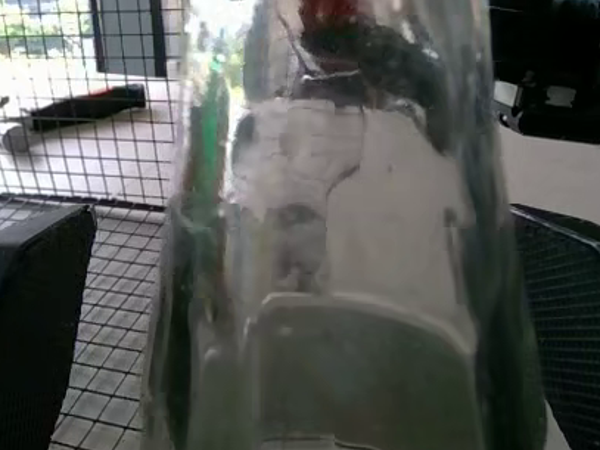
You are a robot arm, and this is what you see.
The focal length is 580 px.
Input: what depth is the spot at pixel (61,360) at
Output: 8.0 cm
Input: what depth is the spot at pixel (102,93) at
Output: 54.0 cm
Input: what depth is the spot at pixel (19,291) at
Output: 6.6 cm
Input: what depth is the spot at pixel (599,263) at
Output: 7.7 cm
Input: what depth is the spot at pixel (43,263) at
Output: 7.5 cm
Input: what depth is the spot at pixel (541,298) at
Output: 8.7 cm
